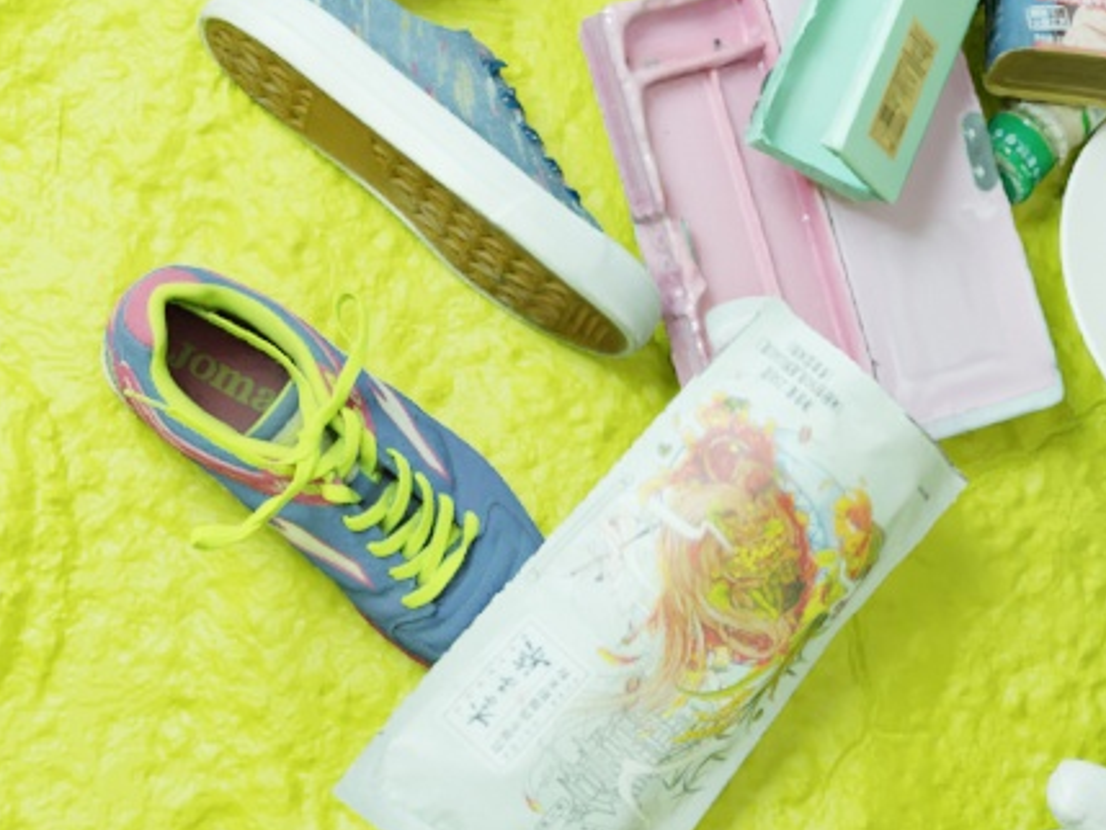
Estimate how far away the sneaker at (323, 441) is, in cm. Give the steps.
Edges: (116, 304), (496, 594)
Real size across the view ≈ 19.5 cm
Apparent size = sqrt((496 - 116)^2 + (594 - 304)^2) = 478 px
Focal length ≈ 2370 px
Depth = focal length * real size / apparent size = 2370 * 19.5 / 478 = 96.7 cm
